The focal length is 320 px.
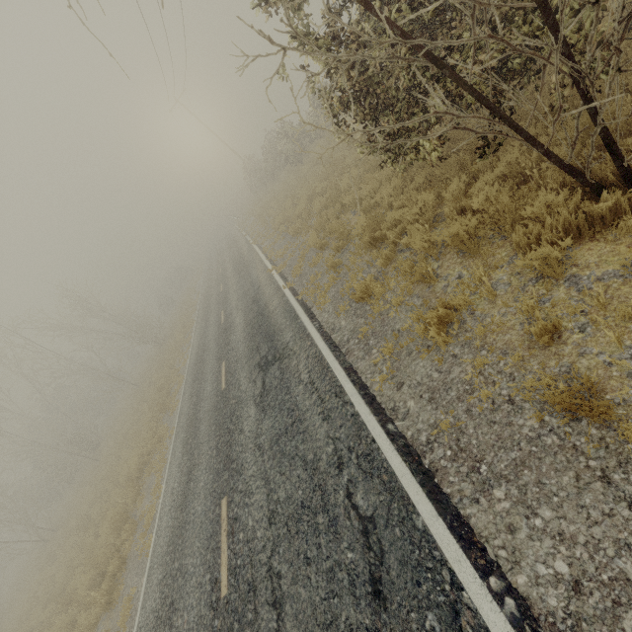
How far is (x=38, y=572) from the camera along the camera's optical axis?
20.0 meters

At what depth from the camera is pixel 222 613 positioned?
15.8ft

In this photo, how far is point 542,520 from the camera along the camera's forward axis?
275cm

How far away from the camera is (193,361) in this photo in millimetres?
16438

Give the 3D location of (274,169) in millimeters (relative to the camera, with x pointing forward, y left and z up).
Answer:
(30172, 4007, 14002)

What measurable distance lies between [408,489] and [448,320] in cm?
238

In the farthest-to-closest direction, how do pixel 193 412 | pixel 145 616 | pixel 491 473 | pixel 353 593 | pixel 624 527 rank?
pixel 193 412
pixel 145 616
pixel 353 593
pixel 491 473
pixel 624 527

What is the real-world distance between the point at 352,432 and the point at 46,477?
34327 millimetres

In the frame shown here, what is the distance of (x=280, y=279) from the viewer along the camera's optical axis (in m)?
12.1

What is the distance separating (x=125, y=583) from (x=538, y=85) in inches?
594

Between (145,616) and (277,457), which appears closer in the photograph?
(277,457)

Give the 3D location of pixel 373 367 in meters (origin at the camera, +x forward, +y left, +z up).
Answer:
(5.49, -1.00, -0.90)

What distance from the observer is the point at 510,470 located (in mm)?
3141

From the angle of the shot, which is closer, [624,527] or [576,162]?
[624,527]

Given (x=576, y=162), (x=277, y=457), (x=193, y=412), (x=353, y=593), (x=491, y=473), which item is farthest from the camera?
(x=193, y=412)

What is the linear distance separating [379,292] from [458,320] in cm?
213

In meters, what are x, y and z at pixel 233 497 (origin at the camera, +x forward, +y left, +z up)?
(6.32, 1.65, -3.62)

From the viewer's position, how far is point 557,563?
2.54 meters

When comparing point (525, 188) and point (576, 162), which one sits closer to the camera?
point (576, 162)

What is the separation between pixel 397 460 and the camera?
400 centimetres

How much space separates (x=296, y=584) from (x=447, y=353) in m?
3.64
